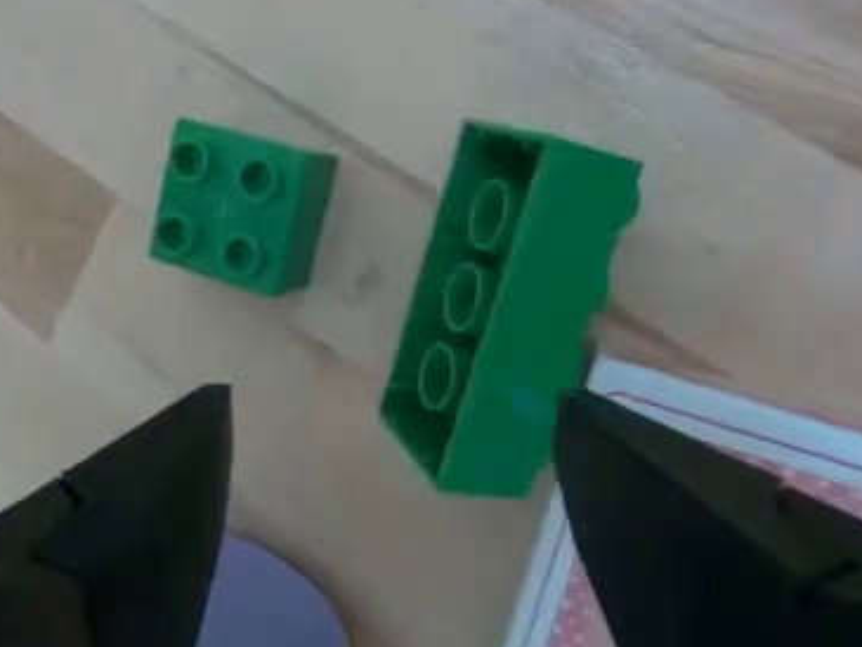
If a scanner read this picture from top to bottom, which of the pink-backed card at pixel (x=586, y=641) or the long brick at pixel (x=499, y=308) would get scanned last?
The pink-backed card.
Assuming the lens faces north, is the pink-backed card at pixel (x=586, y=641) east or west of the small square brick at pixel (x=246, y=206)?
East.
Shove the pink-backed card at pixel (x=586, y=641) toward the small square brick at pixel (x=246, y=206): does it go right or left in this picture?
Left.
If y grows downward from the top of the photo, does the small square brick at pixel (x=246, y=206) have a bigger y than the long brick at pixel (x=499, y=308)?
No.
